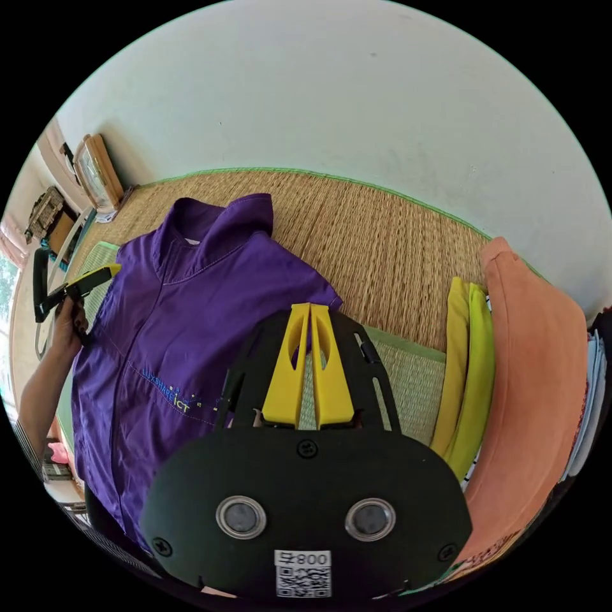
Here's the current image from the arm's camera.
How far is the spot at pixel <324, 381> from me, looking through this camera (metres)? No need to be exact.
It's roughly 0.07 metres from the lens.

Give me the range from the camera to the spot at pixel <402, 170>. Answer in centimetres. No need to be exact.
It's roughly 23 centimetres from the lens.

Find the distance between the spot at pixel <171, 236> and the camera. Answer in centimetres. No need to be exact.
Close to 25 centimetres.

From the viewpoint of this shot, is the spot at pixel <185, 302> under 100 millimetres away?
no

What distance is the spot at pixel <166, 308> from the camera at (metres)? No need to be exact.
Its depth is about 0.21 metres.

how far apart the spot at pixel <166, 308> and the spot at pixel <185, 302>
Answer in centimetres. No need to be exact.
My estimate is 4 centimetres.

